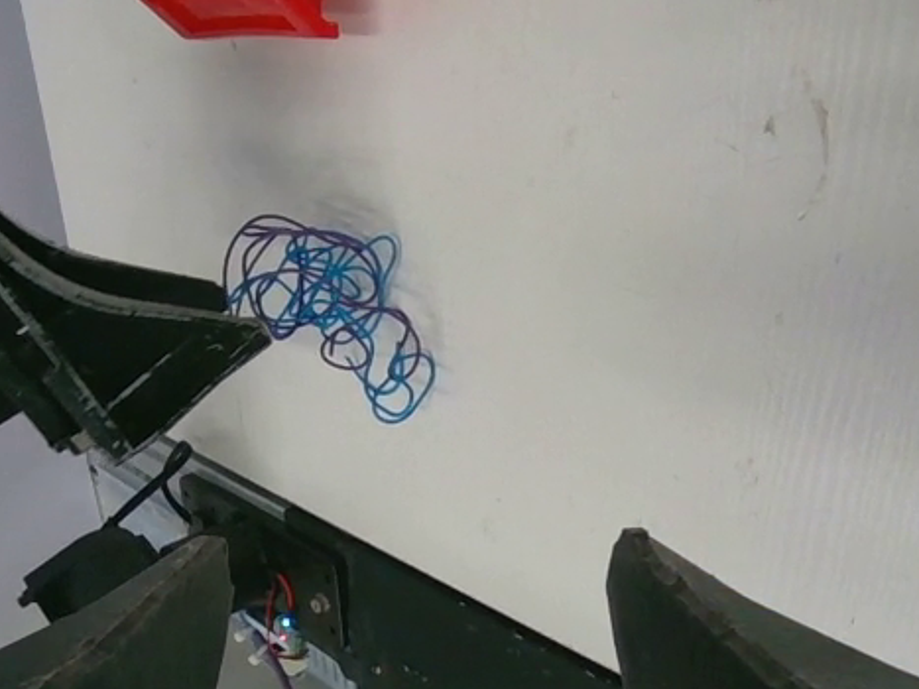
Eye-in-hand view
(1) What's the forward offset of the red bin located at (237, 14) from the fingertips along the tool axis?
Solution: 312 mm
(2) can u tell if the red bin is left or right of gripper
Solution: Left
